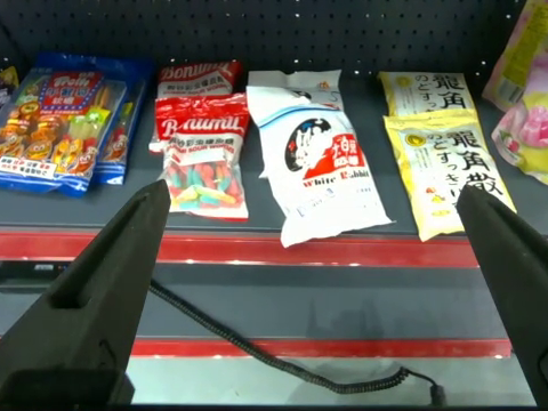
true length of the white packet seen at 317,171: 176 mm
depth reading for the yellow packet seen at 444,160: 477 mm
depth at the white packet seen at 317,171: 445 mm
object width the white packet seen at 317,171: 114 mm
